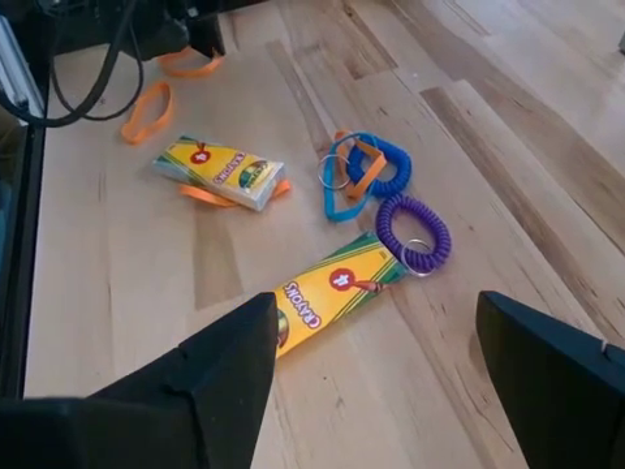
(1) How long is it, the purple coil at x=422, y=261 (cm)?
Solution: 5.9 cm
(2) How much distance lies between the yellow packet at x=347, y=279 and the purple coil at x=422, y=261, point to point (cm)?
Solution: 4.9 cm
